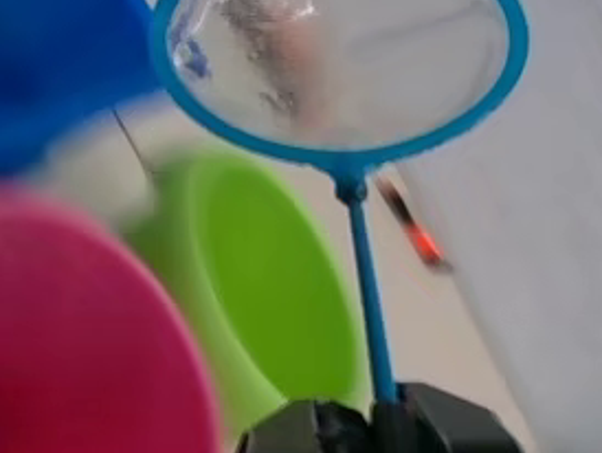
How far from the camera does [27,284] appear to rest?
23.5 centimetres

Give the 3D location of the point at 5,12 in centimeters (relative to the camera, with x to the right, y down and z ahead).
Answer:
(-12.3, -8.8, 37.0)

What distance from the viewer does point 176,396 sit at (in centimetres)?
24.2

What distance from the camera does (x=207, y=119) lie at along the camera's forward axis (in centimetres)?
18.2

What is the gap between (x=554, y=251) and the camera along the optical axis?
2.617ft

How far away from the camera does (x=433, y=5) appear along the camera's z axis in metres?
0.195

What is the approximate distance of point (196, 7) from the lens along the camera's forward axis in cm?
19.7

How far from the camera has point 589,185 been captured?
0.770m

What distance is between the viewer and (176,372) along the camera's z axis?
0.243m

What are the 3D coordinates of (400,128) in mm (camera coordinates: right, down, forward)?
(20, -19, 177)

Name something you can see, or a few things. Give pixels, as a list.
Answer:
- net [337,29]
